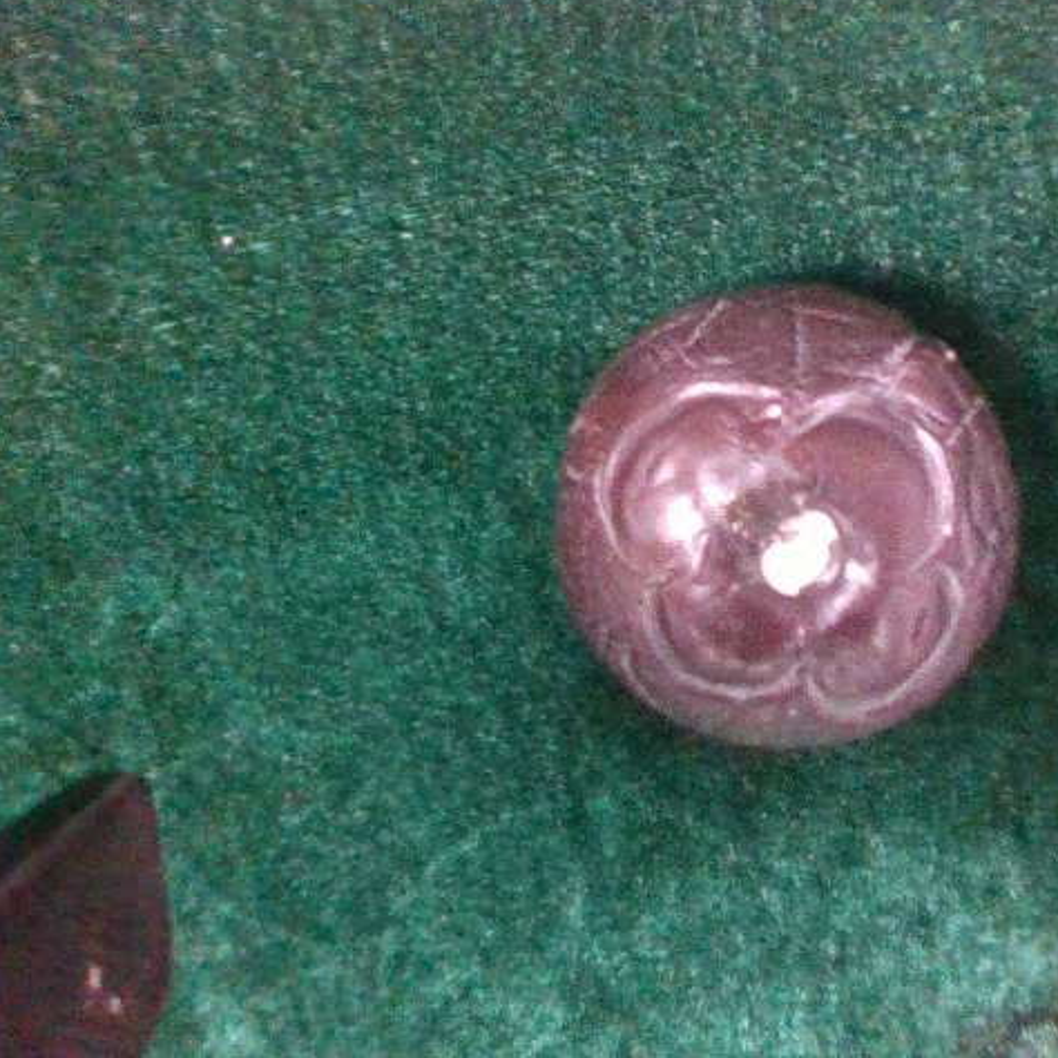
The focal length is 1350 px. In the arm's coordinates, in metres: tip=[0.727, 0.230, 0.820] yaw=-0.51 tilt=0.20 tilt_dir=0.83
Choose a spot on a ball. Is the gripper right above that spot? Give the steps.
Ball: pixel (789, 521)
Where the gripper would land: (661, 706)
Gap right in the image: about 0.014 m
Gap up in the image: about 0.025 m
Image right, in the arm's axes = (cos(yaw), sin(yaw)) = (cos(-0.51), sin(-0.51)) = (0.873, -0.488)
Image up, in the arm's axes = (-sin(yaw), cos(yaw)) = (0.488, 0.873)
Move = gap right * image right + gap up * image up = 0.014 * (0.873, -0.488) + 0.025 * (0.488, 0.873) = (0.024, 0.015) m
New position = tip + move = (0.727, 0.230) + (0.024, 0.015) = (0.751, 0.245) m
Length of the move = sqrt(0.024^2 + 0.015^2) = 0.028 m
Lined up (within 0.02 m)? 0.028 >= 0.02, so no
